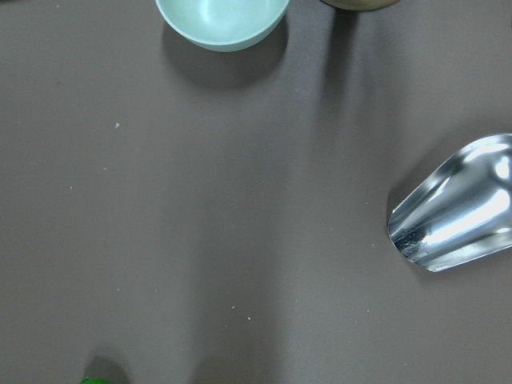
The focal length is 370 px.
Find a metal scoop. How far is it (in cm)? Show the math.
Location: (454, 220)
Opposite edges: (443, 163), (475, 258)
Apparent span = √((475 - 443)² + (258 - 163)²) = 100 px
Real span ≈ 9.5 cm
Depth = focal length · real span / apparent span = 370 · 9.5 / 100 = 35.1 cm
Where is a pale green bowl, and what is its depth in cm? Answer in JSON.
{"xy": [222, 26], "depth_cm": 38.7}
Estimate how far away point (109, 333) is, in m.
0.39
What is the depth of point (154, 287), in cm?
38.5
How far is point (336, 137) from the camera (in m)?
0.38
